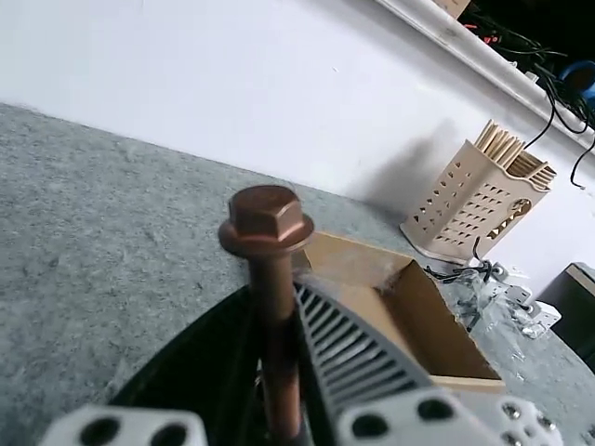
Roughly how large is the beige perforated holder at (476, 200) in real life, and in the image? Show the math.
True size ~ 14.5 cm
Edges: (436, 257), (504, 170)
Apparent size = sqrt((504 - 436)**2 + (257 - 170)**2) = 110 px
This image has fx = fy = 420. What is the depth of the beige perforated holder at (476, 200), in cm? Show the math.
Distance = focal length * true size / apparent size = 420 * 14.5 / 110 = 55.4 cm
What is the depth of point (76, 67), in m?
0.38
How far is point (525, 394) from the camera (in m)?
0.42
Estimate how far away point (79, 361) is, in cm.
21.9
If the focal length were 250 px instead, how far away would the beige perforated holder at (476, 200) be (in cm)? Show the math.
Distance = focal length * true size / apparent size = 250 * 14.5 / 110 = 33.0 cm
